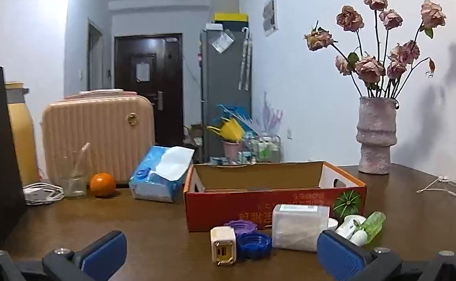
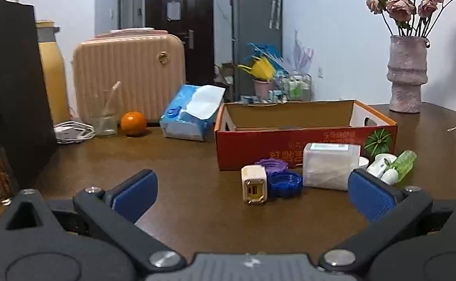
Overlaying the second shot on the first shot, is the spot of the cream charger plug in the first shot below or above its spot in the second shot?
below
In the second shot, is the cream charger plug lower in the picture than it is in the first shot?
no
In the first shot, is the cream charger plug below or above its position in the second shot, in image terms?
below
